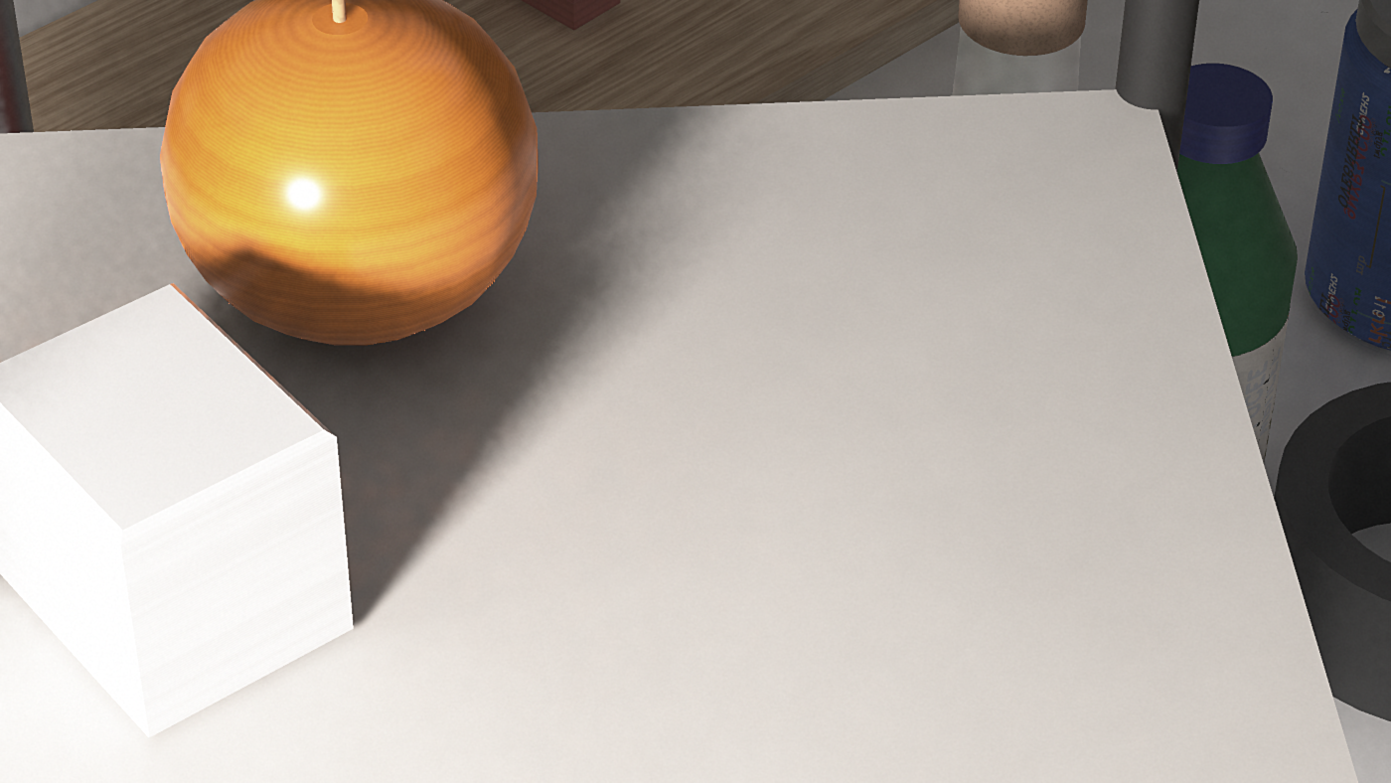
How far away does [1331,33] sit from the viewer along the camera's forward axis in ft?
4.168

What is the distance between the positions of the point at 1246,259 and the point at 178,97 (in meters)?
0.416

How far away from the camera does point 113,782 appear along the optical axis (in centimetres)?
55.8

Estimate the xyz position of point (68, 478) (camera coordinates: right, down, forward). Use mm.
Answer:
(-102, 14, 543)

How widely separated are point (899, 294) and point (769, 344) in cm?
3.0

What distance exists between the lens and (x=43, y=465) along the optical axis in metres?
0.547

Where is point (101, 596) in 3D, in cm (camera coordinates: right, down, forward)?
(-9.8, 3.4, 55.2)

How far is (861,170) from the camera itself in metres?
0.684

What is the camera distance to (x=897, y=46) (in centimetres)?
125.3

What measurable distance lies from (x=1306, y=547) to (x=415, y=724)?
48.3 cm

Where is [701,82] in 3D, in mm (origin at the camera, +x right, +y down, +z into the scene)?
(2, -113, 1216)

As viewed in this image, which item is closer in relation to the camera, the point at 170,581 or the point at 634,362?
the point at 170,581

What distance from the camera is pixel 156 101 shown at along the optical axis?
47.44 inches

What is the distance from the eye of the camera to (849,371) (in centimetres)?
63.7

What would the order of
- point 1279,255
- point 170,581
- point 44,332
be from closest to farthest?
point 170,581 → point 44,332 → point 1279,255

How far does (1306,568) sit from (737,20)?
35.6 cm

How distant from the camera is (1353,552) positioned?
990 millimetres

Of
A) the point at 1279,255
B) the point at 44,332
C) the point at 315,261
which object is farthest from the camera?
the point at 1279,255

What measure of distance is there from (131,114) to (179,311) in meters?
0.641

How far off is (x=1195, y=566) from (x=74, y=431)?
0.655 feet

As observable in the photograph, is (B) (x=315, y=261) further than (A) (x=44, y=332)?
No

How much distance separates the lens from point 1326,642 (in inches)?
39.45
